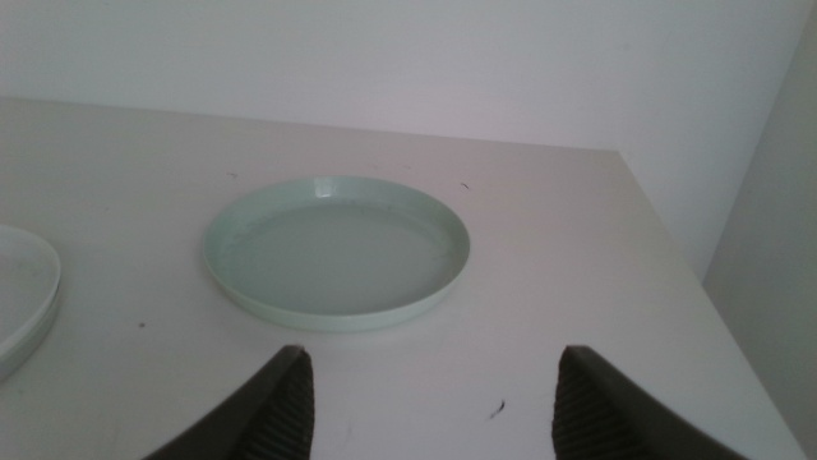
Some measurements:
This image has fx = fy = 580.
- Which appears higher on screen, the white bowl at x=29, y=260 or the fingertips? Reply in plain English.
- In the picture, the white bowl at x=29, y=260 appears higher than the fingertips.
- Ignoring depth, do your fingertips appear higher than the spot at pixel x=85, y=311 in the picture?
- No.
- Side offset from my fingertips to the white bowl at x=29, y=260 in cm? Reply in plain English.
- With respect to the gripper tips, the lateral displacement of the white bowl at x=29, y=260 is 25.8 centimeters to the left.
